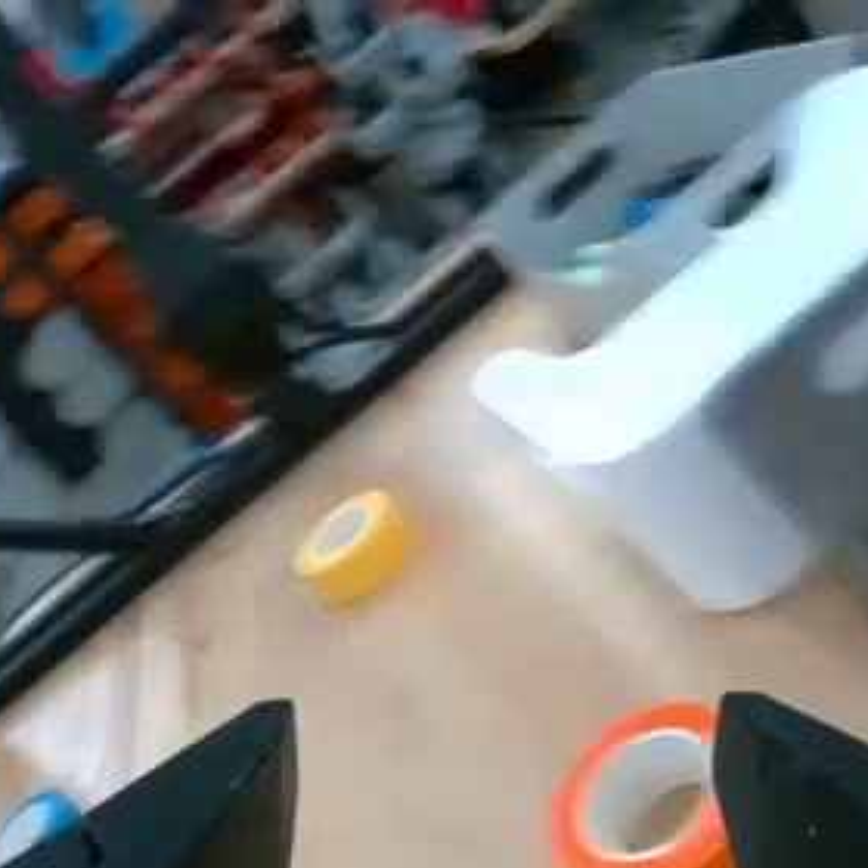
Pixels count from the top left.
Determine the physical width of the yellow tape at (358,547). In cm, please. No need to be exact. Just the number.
6
